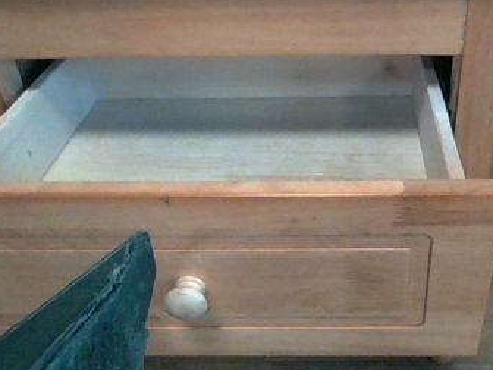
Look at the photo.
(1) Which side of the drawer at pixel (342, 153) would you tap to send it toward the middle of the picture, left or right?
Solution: right
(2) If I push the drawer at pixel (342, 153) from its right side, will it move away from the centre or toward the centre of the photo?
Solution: toward the centre
